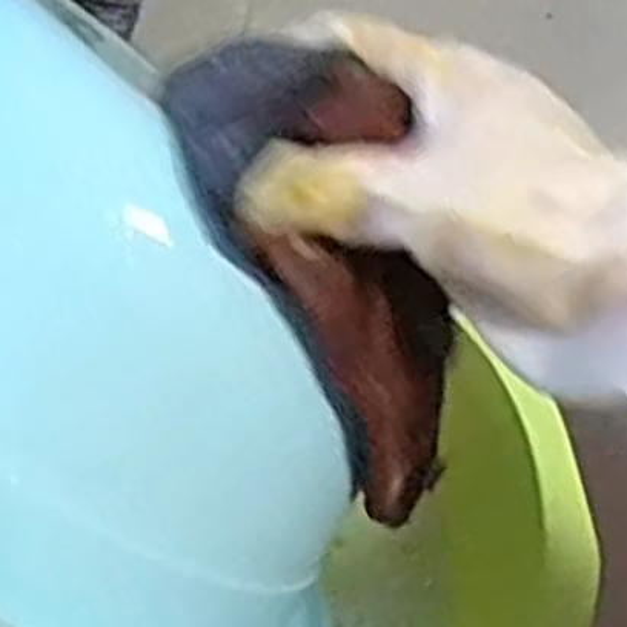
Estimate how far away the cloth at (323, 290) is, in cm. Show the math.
Endpoints: (225, 42), (403, 523)
True size ~ 17.2 cm
Apparent size = sqrt((403 - 225)**2 + (523 - 42)**2) = 513 px
Focal length ~ 1190 px
Distance = focal length * true size / apparent size = 1190 * 17.2 / 513 = 39.9 cm
